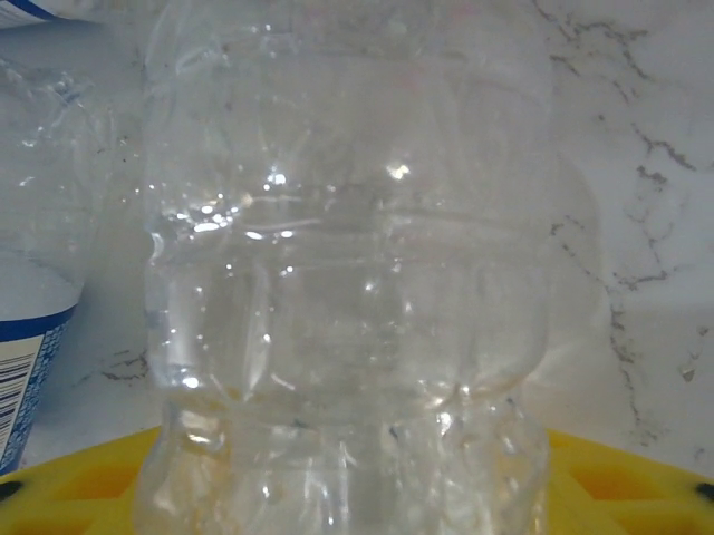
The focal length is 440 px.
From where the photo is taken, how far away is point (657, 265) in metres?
0.097

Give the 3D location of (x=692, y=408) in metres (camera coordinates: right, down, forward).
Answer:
(0.073, 0.030, 0.095)

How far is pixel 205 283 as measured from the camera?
104mm

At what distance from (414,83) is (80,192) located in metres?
0.090

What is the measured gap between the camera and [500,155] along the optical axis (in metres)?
0.103

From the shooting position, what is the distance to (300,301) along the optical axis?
10.0cm

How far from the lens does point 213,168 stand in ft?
0.356

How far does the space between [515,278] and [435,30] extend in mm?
63

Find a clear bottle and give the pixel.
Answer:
[346, 279]

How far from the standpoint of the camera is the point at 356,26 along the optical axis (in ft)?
0.354

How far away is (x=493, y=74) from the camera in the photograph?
104 mm

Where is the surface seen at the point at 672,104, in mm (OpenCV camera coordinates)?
(72, -38, 99)

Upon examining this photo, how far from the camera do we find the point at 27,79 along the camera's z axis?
11.7 cm

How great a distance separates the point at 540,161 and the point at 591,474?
0.218 feet

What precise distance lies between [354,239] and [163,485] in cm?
6.0

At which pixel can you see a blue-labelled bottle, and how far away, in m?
(22, 368), 0.082 m
